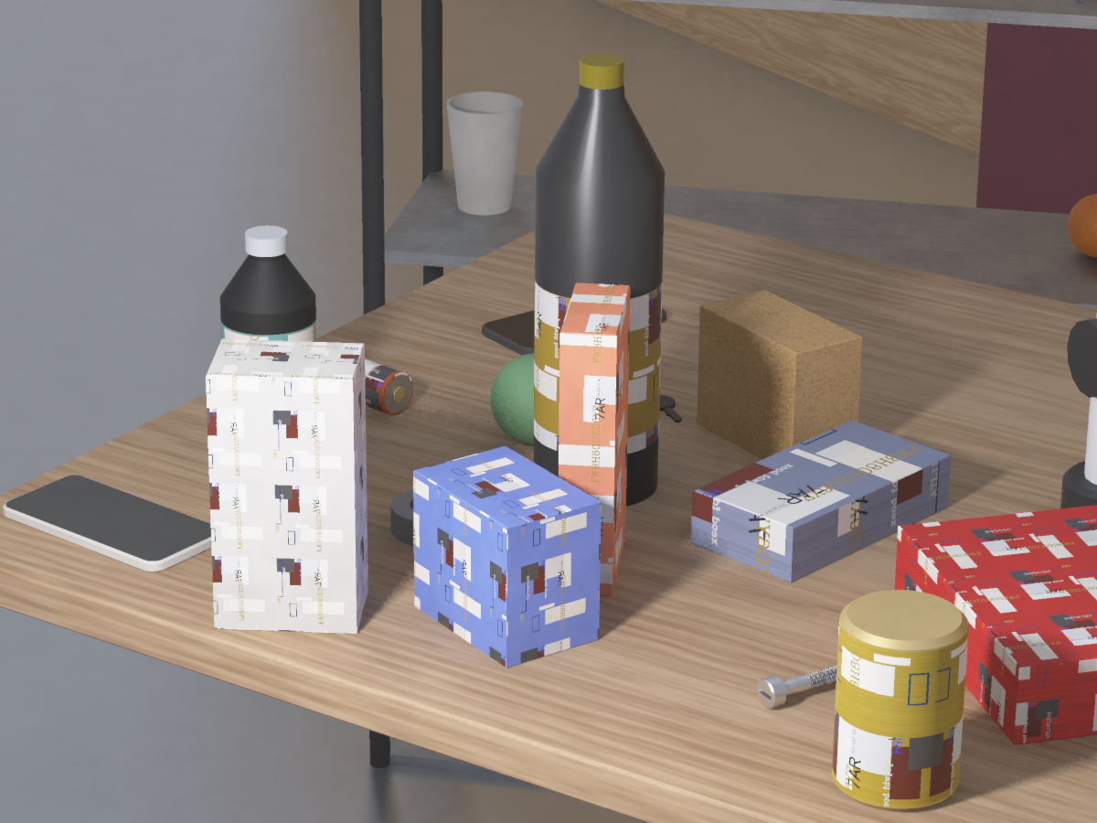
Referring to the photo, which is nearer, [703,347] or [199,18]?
[703,347]

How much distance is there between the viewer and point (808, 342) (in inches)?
91.13

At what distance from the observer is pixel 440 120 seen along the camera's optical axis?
3450 millimetres

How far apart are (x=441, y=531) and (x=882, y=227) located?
132.9cm

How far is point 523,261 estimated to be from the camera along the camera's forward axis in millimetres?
2738

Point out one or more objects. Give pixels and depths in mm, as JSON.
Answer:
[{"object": "box", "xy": [288, 486], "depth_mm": 2056}, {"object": "bottle", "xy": [601, 246], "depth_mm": 2201}]

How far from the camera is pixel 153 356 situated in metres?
4.531

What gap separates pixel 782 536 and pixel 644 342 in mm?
176

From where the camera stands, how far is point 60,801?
11.105ft

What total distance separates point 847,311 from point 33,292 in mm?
2344

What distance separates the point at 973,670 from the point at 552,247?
424 millimetres

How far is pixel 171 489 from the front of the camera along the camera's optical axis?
2300 mm

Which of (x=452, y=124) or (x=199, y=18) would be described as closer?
(x=452, y=124)

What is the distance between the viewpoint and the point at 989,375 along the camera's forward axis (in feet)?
8.240

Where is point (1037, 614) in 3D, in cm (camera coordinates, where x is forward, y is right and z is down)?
(200.7, 30.0, 12.5)

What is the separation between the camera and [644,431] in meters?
2.269

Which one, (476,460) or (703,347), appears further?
(703,347)

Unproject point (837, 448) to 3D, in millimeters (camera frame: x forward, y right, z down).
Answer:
(2275, 201, 26)
